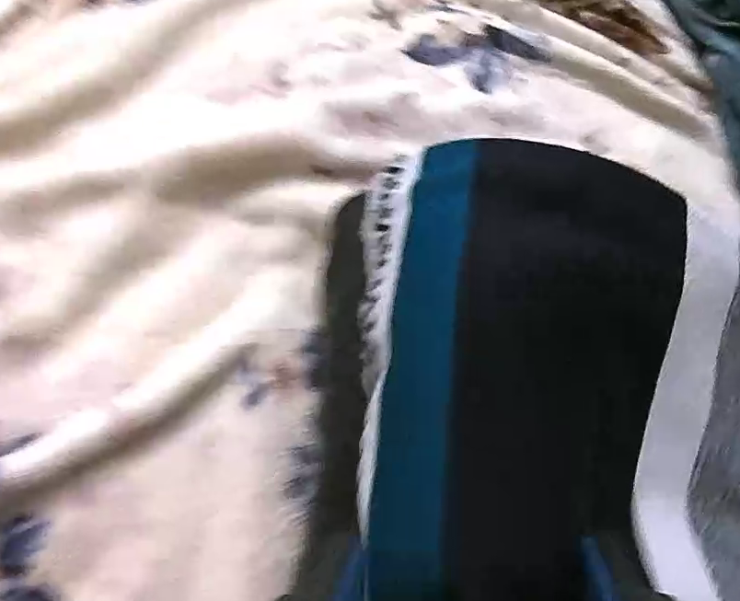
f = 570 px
Estimate the camera's range to the floral blanket @ (x=52, y=229). Give it in centimetres. Digits only.
19.7
depth from camera for point (x=728, y=130)
Give it in centimetres. Digits only.
36.1
which of point (x=263, y=230) and point (x=283, y=533) does the camera see from farther away
point (x=263, y=230)
